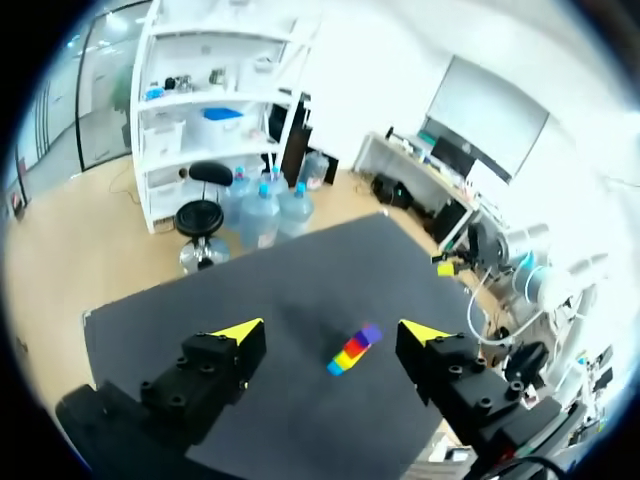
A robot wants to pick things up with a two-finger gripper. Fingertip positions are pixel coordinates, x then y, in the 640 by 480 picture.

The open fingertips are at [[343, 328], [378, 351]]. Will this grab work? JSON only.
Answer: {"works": true}

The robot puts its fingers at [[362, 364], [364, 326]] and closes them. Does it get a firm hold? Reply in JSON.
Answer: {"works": true}

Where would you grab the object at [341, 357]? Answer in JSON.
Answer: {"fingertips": [[345, 336], [367, 354]]}

